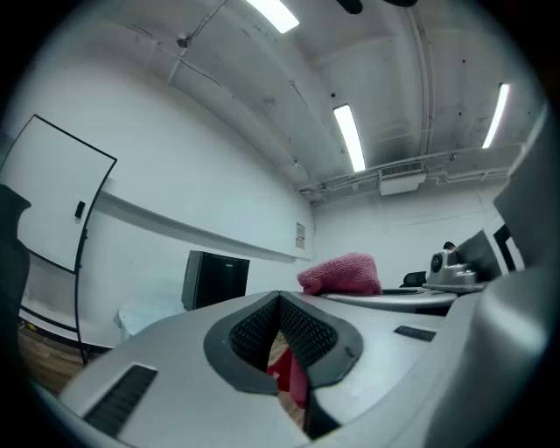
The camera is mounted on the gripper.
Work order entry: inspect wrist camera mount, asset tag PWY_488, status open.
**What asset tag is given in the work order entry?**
The asset tag given is PWY_488.

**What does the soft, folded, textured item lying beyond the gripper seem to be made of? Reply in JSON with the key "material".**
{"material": "fabric"}

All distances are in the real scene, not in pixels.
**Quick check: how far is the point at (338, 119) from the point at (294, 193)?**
172 centimeters

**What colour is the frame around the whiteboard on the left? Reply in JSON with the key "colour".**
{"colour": "black"}

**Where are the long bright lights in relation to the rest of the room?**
The long bright lights are on the ceiling, above the rest of the room.

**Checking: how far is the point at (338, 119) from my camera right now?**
122 centimeters

